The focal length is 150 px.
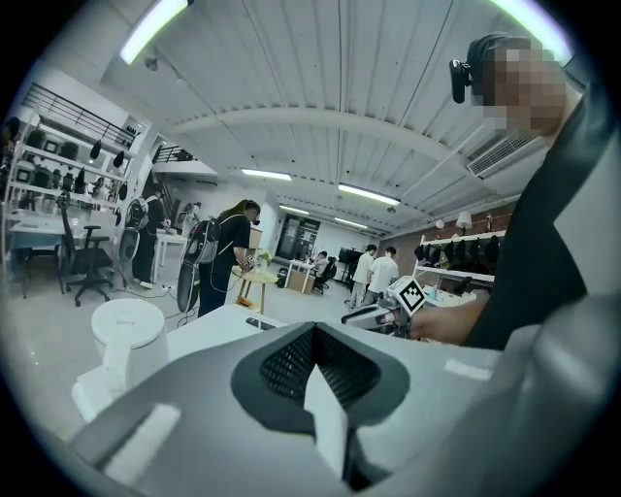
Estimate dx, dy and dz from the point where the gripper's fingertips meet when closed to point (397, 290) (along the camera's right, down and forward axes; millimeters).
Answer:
(183, 40, 189)

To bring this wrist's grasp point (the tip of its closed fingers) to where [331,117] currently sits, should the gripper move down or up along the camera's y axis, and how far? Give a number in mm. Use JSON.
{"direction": "up", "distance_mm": 1614}

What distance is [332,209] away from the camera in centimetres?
461.7

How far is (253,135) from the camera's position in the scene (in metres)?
2.141

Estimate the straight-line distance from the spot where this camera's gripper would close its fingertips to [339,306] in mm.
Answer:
3660

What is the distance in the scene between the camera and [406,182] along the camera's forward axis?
2324 millimetres

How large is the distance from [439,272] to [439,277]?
2.859ft

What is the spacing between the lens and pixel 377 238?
15.493ft

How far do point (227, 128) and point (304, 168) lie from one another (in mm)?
1715

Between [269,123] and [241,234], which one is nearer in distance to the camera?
[241,234]

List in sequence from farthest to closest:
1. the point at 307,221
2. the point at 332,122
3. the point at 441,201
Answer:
the point at 307,221 > the point at 441,201 > the point at 332,122

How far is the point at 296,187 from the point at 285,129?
2137 millimetres

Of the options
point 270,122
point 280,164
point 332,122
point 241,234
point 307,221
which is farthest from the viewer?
point 307,221

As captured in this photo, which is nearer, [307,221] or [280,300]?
[280,300]

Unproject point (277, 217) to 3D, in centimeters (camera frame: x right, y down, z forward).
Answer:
(-115.9, -106.5, 477.9)

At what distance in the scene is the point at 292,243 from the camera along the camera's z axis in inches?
184.95

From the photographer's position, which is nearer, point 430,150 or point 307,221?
point 430,150

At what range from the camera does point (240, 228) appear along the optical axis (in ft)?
4.005

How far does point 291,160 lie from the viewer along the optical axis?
2.807m

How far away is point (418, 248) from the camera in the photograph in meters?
2.146

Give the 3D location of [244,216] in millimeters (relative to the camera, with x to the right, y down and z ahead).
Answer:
(-627, -300, 1254)

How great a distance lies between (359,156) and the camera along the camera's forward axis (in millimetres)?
2115

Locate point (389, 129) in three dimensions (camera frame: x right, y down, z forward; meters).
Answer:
(0.892, -1.396, 1.304)

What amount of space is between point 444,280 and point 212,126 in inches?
194.18

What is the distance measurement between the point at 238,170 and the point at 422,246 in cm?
491.3

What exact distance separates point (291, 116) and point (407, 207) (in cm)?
311.8

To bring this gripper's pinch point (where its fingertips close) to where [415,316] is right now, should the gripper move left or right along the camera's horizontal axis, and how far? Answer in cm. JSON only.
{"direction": "right", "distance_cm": 23.4}
